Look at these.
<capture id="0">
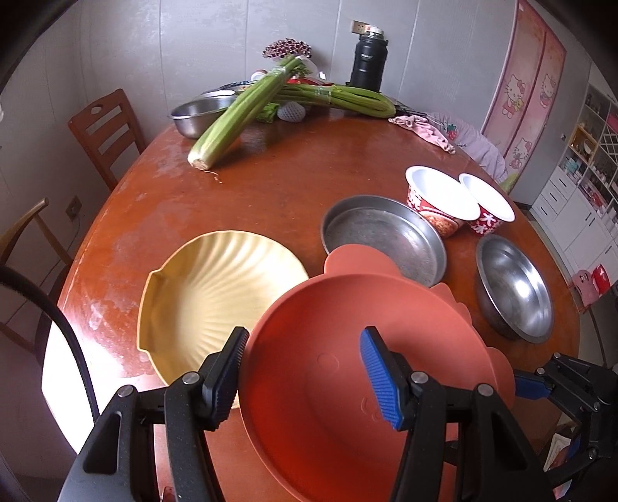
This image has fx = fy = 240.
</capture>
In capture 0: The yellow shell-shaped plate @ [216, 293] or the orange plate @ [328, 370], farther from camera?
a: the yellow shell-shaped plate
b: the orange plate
a: the yellow shell-shaped plate
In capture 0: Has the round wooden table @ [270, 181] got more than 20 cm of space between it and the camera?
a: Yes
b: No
a: Yes
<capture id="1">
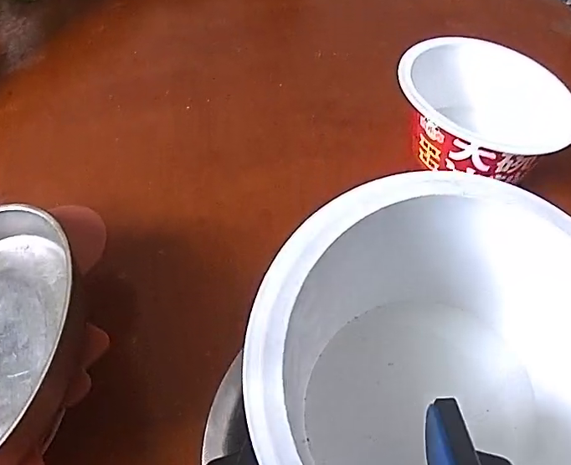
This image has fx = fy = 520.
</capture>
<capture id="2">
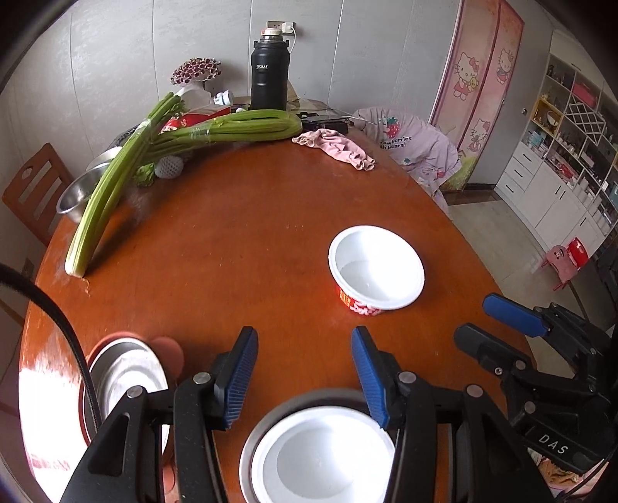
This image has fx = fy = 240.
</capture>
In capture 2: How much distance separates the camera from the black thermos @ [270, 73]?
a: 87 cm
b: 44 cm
b: 44 cm
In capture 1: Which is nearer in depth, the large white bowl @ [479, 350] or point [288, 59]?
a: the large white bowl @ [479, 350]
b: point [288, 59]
a: the large white bowl @ [479, 350]
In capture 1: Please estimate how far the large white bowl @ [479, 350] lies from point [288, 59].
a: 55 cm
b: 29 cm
b: 29 cm
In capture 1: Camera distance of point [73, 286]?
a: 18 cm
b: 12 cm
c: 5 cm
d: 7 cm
a: 18 cm
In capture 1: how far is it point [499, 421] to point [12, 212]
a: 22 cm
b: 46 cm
a: 22 cm
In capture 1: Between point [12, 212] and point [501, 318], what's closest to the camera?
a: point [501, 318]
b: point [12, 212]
a: point [501, 318]
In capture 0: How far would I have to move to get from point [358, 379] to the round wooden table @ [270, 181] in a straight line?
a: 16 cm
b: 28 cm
b: 28 cm
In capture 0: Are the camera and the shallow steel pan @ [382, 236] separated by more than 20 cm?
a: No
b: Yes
b: Yes
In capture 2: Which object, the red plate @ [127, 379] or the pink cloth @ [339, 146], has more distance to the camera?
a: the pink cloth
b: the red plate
a: the pink cloth
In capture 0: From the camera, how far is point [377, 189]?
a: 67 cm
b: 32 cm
b: 32 cm
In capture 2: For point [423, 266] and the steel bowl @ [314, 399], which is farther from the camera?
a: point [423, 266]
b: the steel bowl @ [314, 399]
a: point [423, 266]
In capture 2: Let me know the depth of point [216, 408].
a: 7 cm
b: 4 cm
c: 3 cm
a: 7 cm
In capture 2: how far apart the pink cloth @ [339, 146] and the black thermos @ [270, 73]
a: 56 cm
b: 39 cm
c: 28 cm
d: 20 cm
c: 28 cm
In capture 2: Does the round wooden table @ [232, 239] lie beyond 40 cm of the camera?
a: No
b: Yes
a: No
